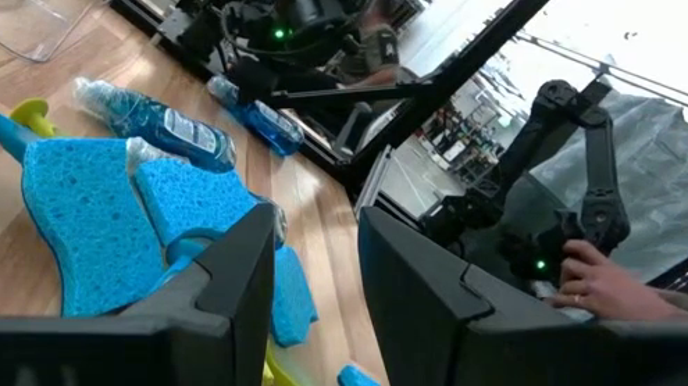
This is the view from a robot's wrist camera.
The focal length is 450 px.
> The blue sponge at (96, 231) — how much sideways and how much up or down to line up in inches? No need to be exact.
5 in to the left; 3 in down
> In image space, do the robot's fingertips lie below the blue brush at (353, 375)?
No
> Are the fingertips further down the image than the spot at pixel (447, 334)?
No
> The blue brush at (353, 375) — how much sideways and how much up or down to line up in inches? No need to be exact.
2 in to the right; 10 in down
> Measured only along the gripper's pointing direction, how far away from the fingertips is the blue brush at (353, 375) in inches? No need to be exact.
About 8 in
